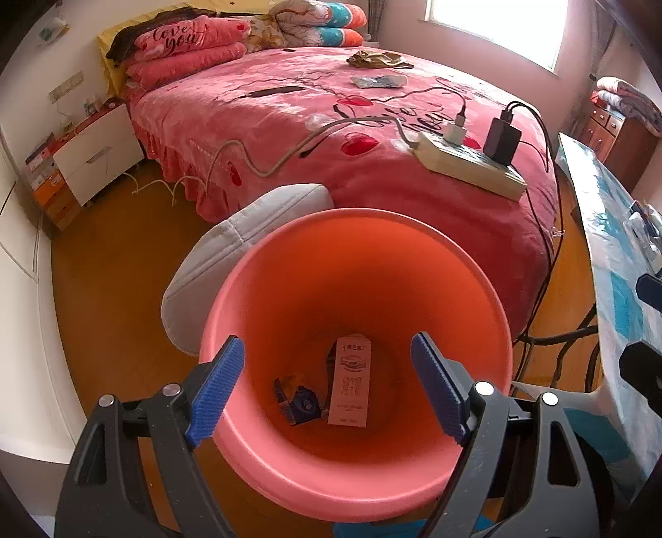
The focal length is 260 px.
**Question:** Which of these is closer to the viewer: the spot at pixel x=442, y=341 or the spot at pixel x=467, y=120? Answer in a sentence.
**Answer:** Comparing how far the spot at pixel x=442, y=341 and the spot at pixel x=467, y=120 are from the camera, the nearer is the spot at pixel x=442, y=341.

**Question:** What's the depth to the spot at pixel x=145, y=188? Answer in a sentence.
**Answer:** The z-distance from the camera to the spot at pixel x=145, y=188 is 100.5 cm.

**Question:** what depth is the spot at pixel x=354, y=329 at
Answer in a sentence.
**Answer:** In camera coordinates, the spot at pixel x=354, y=329 has a depth of 36.0 cm.

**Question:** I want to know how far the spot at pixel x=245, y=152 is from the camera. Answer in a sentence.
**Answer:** The camera sees the spot at pixel x=245, y=152 at a depth of 41.5 cm.

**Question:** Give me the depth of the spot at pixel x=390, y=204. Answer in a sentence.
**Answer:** By my estimate, the spot at pixel x=390, y=204 is 29.7 cm from the camera.

